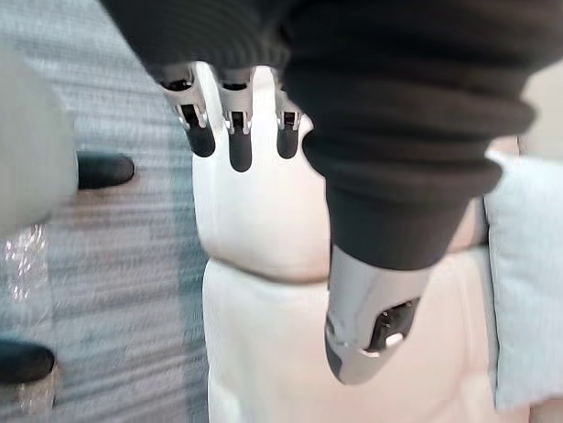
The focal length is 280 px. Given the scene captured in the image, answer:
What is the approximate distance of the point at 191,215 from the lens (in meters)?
0.586

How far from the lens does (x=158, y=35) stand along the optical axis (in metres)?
0.066

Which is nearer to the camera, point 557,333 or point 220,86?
point 220,86

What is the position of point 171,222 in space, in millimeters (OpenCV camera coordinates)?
(-222, 21, 568)

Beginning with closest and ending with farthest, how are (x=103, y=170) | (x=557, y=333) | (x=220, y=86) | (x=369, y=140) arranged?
(x=369, y=140) < (x=220, y=86) < (x=557, y=333) < (x=103, y=170)

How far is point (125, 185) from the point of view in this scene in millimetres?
535

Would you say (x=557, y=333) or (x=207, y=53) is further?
(x=557, y=333)

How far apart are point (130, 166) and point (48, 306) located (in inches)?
10.84

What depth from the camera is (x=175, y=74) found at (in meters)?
0.105

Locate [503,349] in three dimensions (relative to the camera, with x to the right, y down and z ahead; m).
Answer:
(0.332, 0.206, 0.407)

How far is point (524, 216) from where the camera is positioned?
40.1 cm

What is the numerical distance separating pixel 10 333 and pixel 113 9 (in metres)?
0.606

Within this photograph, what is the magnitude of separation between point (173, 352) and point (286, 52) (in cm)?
63.4

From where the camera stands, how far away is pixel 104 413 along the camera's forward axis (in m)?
0.504

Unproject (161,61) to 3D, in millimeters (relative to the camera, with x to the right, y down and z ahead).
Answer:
(-32, -40, 77)

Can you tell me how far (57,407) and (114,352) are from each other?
0.374 feet

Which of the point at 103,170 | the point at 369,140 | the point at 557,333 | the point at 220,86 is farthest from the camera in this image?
the point at 103,170

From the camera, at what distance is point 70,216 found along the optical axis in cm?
49.6

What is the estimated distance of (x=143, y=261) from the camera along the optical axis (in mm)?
543

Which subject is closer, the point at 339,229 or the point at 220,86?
the point at 339,229

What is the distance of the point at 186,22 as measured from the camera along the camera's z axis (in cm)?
6.1

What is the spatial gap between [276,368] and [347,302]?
266 mm

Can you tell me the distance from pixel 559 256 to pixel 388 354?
0.456 meters
